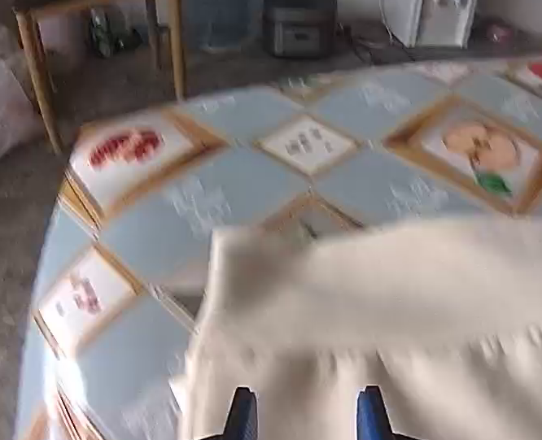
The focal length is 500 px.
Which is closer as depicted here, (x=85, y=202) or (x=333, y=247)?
(x=333, y=247)

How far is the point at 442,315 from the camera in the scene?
22.6 cm

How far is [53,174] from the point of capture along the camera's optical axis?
1.154 m

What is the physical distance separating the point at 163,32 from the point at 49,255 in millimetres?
1502

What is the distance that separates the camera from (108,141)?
0.404 metres

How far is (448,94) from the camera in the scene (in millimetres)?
454

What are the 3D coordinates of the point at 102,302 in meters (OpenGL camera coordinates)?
(-0.100, -0.046, -0.280)

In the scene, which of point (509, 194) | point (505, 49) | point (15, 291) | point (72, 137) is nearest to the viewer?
point (509, 194)

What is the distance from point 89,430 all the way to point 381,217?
0.731 feet

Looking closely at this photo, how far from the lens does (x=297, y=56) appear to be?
154.0 cm

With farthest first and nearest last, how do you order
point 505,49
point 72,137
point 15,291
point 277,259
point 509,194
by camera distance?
point 505,49
point 72,137
point 15,291
point 509,194
point 277,259

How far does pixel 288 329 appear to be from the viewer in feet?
0.735

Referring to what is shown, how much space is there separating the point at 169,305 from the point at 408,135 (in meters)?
0.243

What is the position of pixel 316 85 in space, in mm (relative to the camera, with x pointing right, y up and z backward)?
(42, 127, -459)

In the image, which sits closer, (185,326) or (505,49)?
(185,326)

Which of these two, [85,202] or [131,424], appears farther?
[85,202]

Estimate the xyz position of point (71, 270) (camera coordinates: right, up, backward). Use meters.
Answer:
(-0.130, -0.030, -0.307)

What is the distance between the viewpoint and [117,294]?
282 mm

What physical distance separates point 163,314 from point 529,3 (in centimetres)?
215.6

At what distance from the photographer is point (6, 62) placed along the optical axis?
1195mm

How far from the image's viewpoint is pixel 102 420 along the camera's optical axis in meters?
0.224

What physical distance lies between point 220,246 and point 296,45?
1.372 meters

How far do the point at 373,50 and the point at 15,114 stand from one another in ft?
3.841
